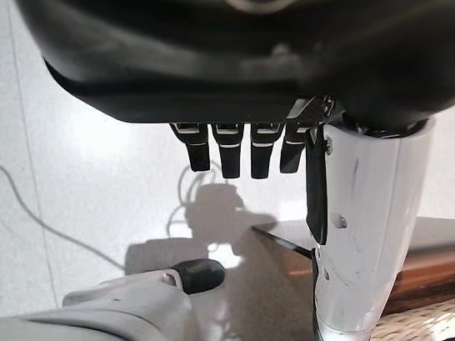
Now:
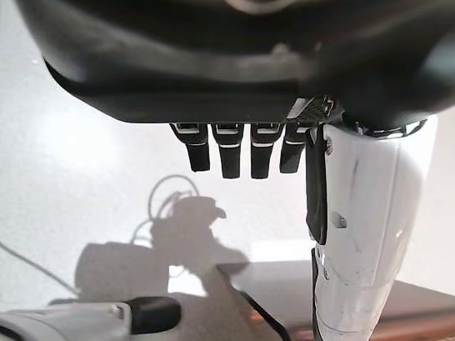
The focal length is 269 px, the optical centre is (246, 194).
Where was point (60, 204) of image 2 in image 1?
[97, 183]
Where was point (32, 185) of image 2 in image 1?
[69, 168]
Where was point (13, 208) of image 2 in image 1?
[56, 191]
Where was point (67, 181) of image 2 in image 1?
[100, 160]
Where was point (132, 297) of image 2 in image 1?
[176, 262]
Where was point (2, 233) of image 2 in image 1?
[51, 215]
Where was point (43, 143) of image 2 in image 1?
[72, 127]
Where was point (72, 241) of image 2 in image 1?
[114, 216]
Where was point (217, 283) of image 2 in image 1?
[254, 244]
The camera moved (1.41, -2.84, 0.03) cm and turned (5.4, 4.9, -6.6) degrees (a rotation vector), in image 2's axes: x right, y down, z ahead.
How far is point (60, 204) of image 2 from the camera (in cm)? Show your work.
In image 1: (97, 183)
Lens distortion: small
With the camera's turn undone = (97, 183) rotated by (-5.4, -4.9, 6.6) degrees = (67, 189)
Disparity in y = 189 - 204 = -15 px
Pixels from centre = 189 - 194 = -5 px
Depth = (focal length * move down - pixels from centre * move ahead) / disparity = (269 * (-2.84) - (-5) * 0.03) / (-15) = (-763.96 - (-0.15)) / (-15) = -763.81 / (-15) = 50.9 cm
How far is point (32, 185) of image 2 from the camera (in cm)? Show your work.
In image 1: (69, 168)
Lens distortion: small
With the camera's turn undone = (69, 168) rotated by (-5.4, -4.9, 6.6) degrees = (39, 170)
Disparity in y = 170 - 185 = -15 px
Pixels from centre = 170 - 194 = -24 px
Depth = (focal length * move down - pixels from centre * move ahead) / disparity = (269 * (-2.84) - (-24) * 0.03) / (-15) = (-763.96 - (-0.72)) / (-15) = -763.24 / (-15) = 50.9 cm
